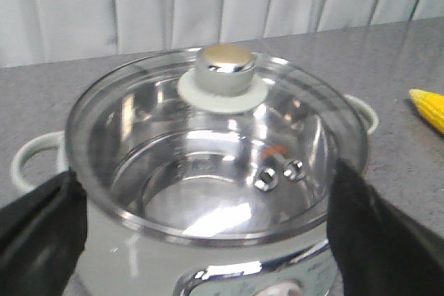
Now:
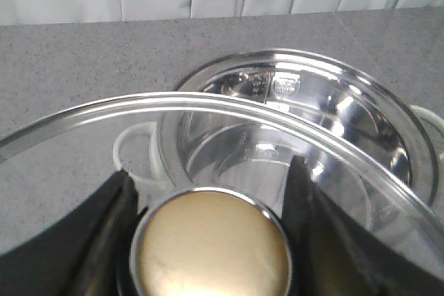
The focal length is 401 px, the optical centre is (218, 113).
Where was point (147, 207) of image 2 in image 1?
moved
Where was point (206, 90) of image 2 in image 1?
[122, 101]
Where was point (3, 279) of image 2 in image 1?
on the gripper
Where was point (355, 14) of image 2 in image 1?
[280, 39]
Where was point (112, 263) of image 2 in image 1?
on the gripper
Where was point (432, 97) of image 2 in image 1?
hidden
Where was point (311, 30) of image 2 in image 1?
hidden
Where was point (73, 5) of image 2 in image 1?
out of view
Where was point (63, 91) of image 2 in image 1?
out of view
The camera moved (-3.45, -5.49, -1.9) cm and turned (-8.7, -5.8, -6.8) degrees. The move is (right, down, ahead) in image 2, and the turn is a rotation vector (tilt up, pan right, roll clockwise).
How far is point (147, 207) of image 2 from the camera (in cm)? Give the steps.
Match in image 1: it moved, so can't triangulate
Estimated depth ≈ 10.7 cm
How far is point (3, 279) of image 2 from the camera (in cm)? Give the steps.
Match in image 1: it moves with the camera, so can't triangulate
Estimated depth ≈ 6.6 cm
